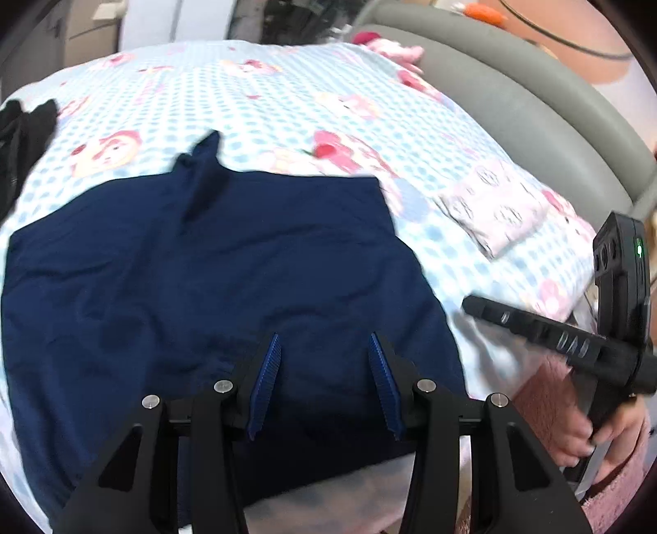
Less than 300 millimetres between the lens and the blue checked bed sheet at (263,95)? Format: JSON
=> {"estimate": false}
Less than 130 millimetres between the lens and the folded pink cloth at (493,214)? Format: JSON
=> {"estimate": false}
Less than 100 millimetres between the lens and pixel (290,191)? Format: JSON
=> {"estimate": false}
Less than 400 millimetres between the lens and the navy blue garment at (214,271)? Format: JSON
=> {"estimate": true}
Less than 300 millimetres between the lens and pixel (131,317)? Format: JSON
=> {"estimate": true}
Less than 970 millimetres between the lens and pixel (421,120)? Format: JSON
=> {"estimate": true}
